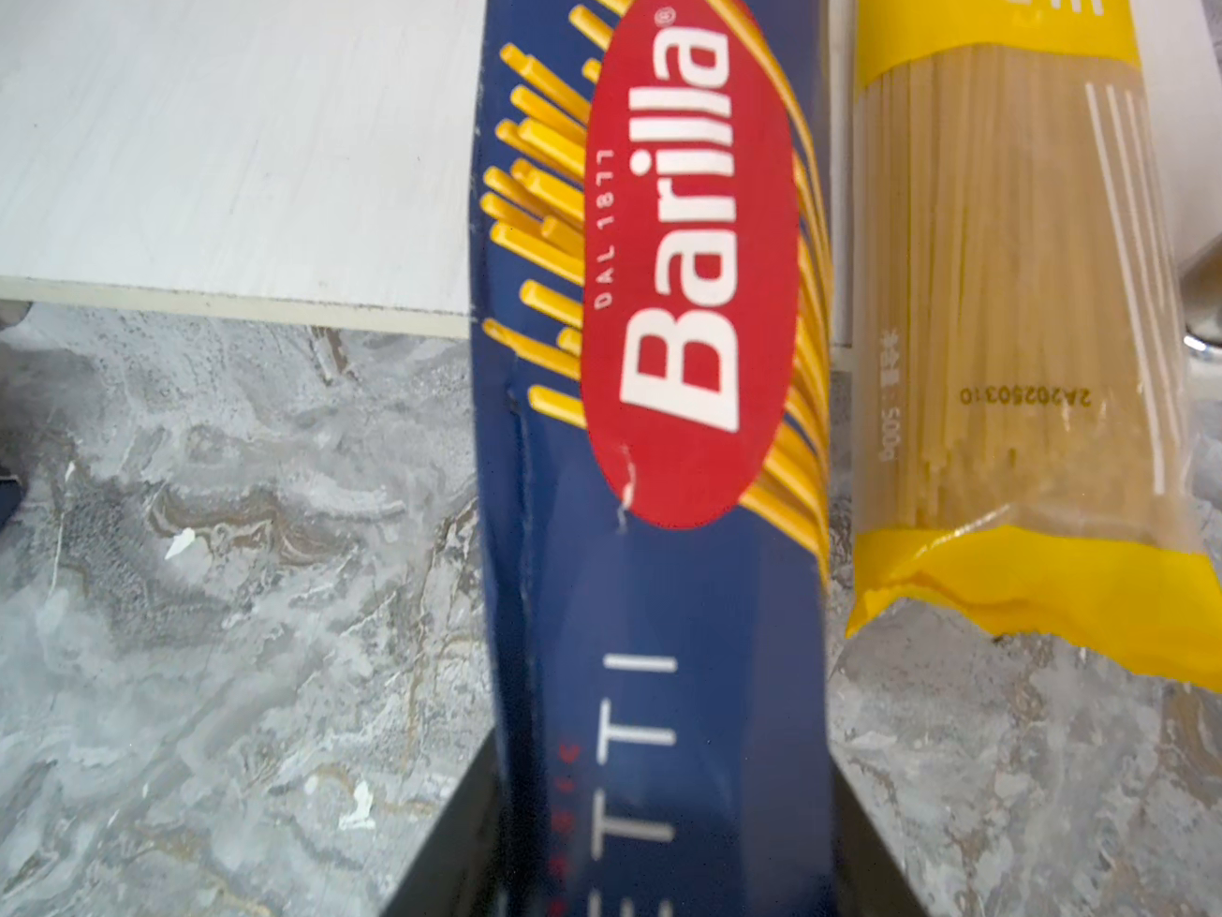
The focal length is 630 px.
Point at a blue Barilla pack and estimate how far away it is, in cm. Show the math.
Pixel: (651, 155)
Endpoints: (476, 408), (827, 406)
Apparent size = √((827 - 476)² + (408 - 406)²) = 351 px
Physical size ≈ 4.5 cm
Distance = focal length × physical size / apparent size = 630 × 4.5 / 351 = 8.1 cm
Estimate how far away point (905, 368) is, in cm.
16.0
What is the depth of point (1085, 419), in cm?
14.4
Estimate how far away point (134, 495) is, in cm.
25.4
